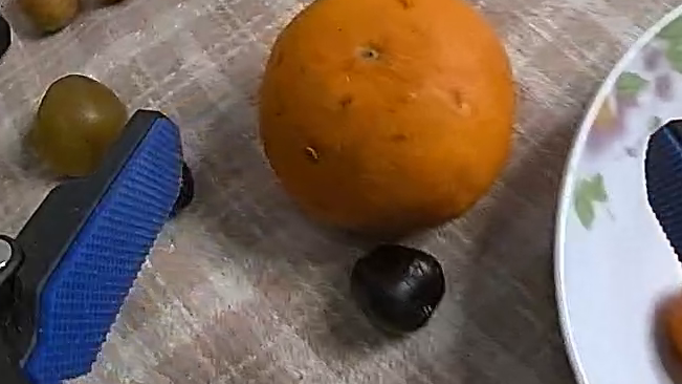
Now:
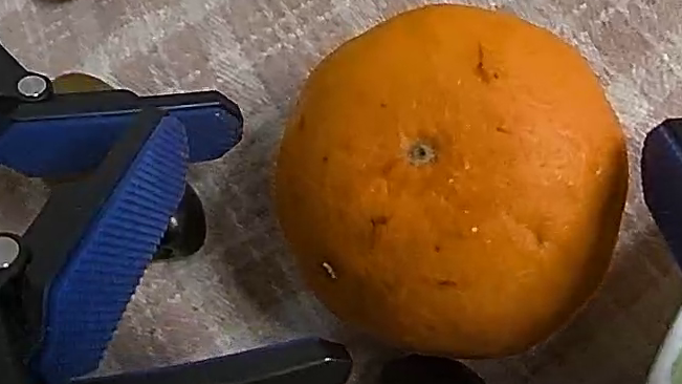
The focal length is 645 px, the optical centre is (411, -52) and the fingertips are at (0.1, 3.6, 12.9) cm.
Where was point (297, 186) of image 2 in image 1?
[281, 105]
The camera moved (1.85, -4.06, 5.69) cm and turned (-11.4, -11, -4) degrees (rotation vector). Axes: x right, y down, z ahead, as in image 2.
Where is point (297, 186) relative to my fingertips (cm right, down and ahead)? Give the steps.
Match in image 1: (281, 105)
Lens distortion: large, but it mostly cancels out here
Without the rotation = (281, 105) rotated by (11.4, 11, 4) degrees = (403, -33)
Parallax in y = -33 − 186 = -219 px
Pixels from centre = -33 − (-52) = 19 px
Depth = (focal length × move down − pixels from centre × move ahead) ÷ parallax = (645 × (-4.06) − 19 × 5.69) ÷ (-219) = (-2618.7 − 108.11) ÷ (-219) = -2726.81 ÷ (-219) = 12.5 cm
Right of the camera ≈ -2.4 cm
Down from the camera ≈ 4.9 cm
Offset = (right, down, depth) − fingertips = (-2.4, 4.9, 12.5) − (0.1, 3.6, 12.9) = (-2.5, 1.3, -0.4) cm
Would the fingertips close on that exact spot? maybe
